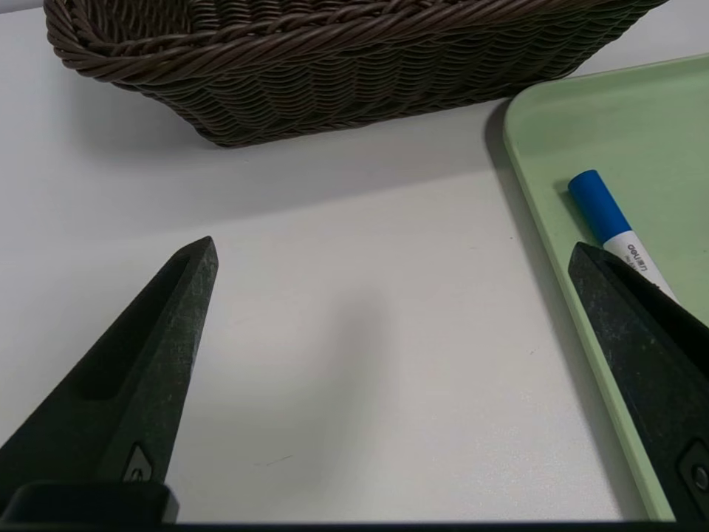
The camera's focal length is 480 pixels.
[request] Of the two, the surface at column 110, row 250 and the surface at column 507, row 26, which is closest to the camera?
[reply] surface at column 507, row 26
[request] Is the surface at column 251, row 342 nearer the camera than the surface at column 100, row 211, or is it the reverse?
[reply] surface at column 251, row 342
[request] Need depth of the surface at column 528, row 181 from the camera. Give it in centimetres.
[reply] 25.1
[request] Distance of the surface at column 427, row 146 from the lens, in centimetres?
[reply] 28.0
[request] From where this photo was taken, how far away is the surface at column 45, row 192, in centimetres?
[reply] 28.2
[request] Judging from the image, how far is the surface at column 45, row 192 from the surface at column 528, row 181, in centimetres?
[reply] 27.7
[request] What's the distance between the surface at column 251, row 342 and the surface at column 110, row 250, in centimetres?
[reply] 10.0
